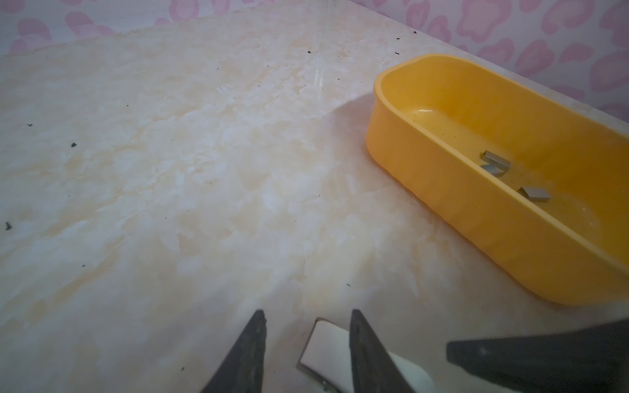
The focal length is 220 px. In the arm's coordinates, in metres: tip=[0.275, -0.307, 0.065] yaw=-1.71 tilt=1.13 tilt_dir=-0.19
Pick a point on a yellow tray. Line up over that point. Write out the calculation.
Yellow tray: pixel (450, 111)
Spot straight below the gripper: (294, 342)
Offset right in the image: about 0.195 m
Offset up in the image: about 0.235 m
Image right, in the arm's axes = (cos(yaw), sin(yaw)) = (cos(-1.71), sin(-1.71)) = (-0.139, -0.990)
Image up, in the arm's axes = (-sin(yaw), cos(yaw)) = (0.990, -0.139)
Move = offset right * image right + offset up * image up = 0.195 * (-0.139, -0.990) + 0.235 * (0.990, -0.139) = (0.206, -0.226) m
Target = tip + move = (0.275, -0.307) + (0.206, -0.226) = (0.481, -0.533) m
Distance to move = sqrt(0.206^2 + (-0.226)^2) = 0.306 m
Lined up before the move (within 0.02 m)? 0.306 >= 0.02, so no
